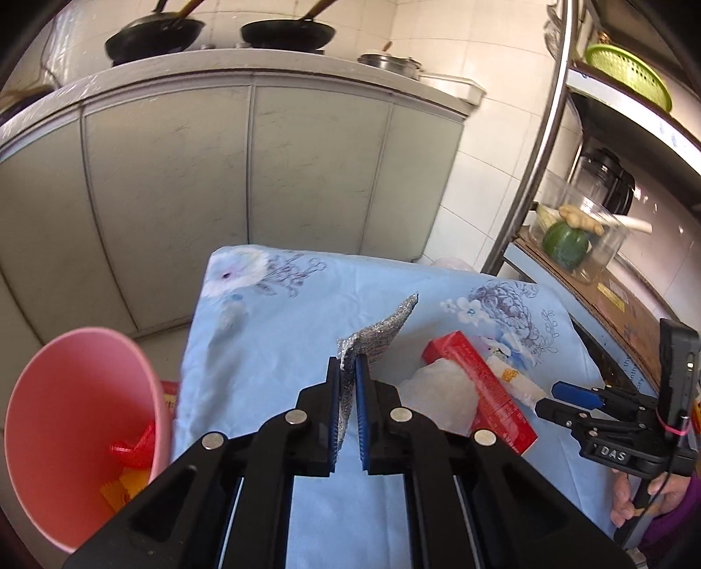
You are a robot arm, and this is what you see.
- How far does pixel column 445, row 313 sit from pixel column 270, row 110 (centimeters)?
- Approximately 56.2 centimeters
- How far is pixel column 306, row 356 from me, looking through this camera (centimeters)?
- Approximately 23.0 centimeters
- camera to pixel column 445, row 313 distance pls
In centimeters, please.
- Approximately 30.5 centimeters
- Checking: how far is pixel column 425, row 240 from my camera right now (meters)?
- Approximately 1.151 meters
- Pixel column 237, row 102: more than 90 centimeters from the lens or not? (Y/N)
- N
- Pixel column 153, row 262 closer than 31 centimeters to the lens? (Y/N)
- N
